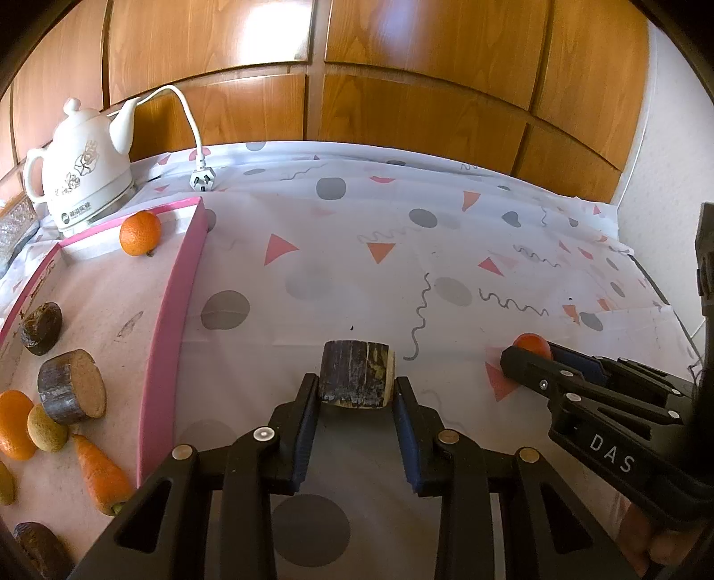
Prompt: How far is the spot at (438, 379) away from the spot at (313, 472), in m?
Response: approx. 0.078 m

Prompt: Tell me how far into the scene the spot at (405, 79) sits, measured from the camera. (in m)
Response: approx. 0.303 m

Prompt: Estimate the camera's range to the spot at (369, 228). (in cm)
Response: approx. 24.1 cm

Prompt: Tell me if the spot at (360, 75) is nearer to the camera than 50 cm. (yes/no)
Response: yes

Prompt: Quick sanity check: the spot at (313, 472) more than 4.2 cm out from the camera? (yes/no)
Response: yes

